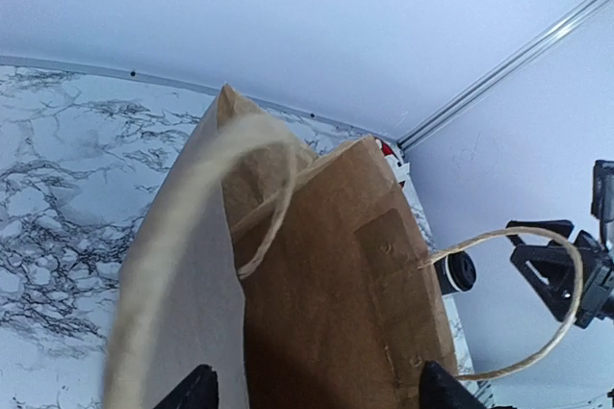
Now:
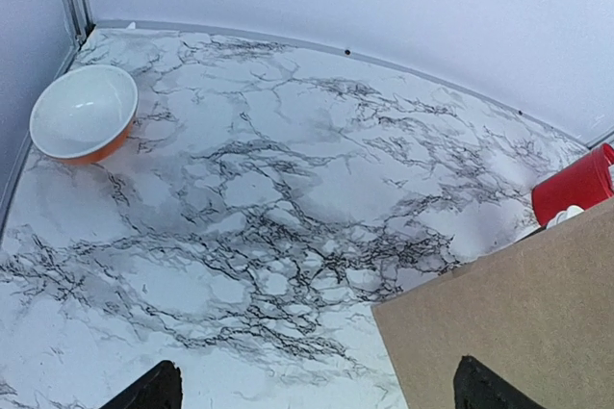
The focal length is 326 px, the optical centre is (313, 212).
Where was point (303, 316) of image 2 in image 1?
[62, 301]
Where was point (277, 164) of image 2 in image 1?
[48, 179]
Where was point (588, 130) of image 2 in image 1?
[394, 127]
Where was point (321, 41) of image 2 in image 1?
[110, 66]
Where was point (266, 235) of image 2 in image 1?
[35, 237]
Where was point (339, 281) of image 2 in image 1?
[90, 272]
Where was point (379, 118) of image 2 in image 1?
[142, 133]
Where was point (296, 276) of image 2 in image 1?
[57, 269]
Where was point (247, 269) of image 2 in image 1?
[21, 265]
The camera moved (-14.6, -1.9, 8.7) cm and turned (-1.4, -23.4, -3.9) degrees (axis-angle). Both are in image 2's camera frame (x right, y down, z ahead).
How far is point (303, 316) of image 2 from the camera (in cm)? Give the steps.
In image 1: (62, 301)
Lens distortion: too large to triangulate
Depth by eye ≈ 29.2 cm
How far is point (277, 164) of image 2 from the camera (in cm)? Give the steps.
In image 1: (48, 179)
Lens distortion: too large to triangulate
Depth by eye ≈ 34.7 cm
